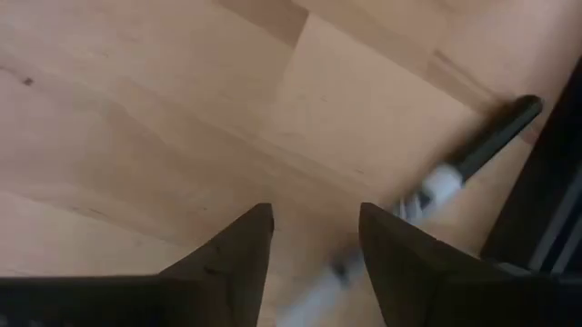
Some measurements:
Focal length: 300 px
How far does the hand need to go straight ahead to be even with the black cap @ <497, 136>? Use centimeters.
Answer:
1.3 cm
Measure the sideways offset of the dark frame rail @ <546, 209> from the jaws.
(A) 8.8 cm right (B) 8.8 cm left
Answer:
(A) 8.8 cm right
To center the gripper on the black cap @ <497, 136>, go left or right?
(A) left (B) right
Answer:
(B) right
What's the image-vertical offset of the black cap @ <497, 136> from the gripper's line in the wrist camera?
(A) 2.7 cm down (B) 2.7 cm up
Answer:
(B) 2.7 cm up
What's the range from the camera to the dark frame rail @ <546, 209>?
(A) 11.2 cm (B) 23.0 cm (C) 16.0 cm (D) 7.8 cm
Answer:
(A) 11.2 cm
